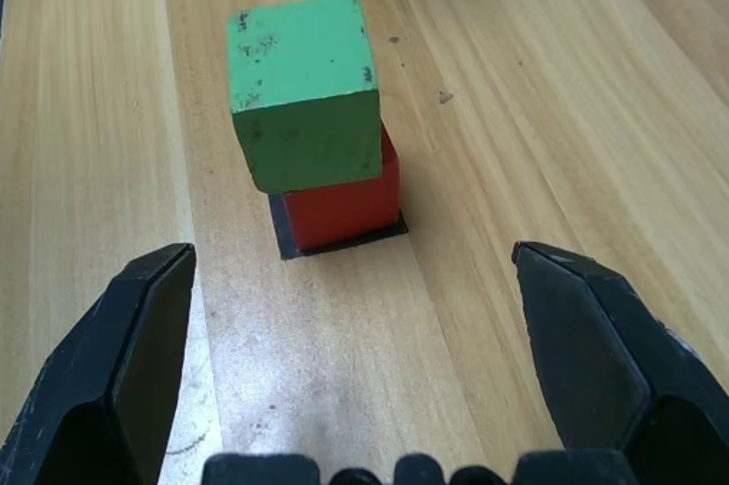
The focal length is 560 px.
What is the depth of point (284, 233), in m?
0.217
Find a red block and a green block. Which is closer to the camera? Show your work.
Red block: at (334, 213), depth ≈ 20.0 cm
Green block: at (305, 95), depth ≈ 15.2 cm
Depths: 15.2 < 20.0
Answer: green block
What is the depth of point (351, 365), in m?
0.188
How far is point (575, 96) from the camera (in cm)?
23.5
